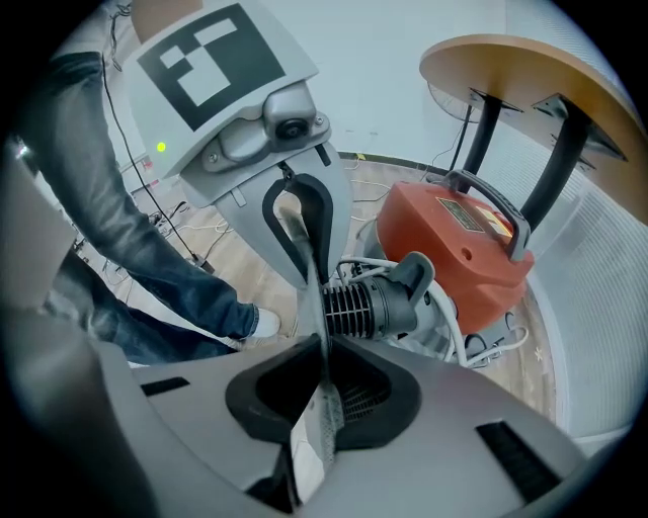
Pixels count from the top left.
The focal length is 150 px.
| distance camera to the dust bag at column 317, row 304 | 0.125 m |
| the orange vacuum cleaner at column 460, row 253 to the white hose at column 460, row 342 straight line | 0.073 m |
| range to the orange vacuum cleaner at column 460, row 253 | 0.098 m |
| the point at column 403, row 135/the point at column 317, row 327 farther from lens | the point at column 403, row 135 |
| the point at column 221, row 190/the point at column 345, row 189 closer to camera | the point at column 221, row 190 |
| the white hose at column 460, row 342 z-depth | 0.091 m |
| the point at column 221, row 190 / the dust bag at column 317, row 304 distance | 0.109 m |
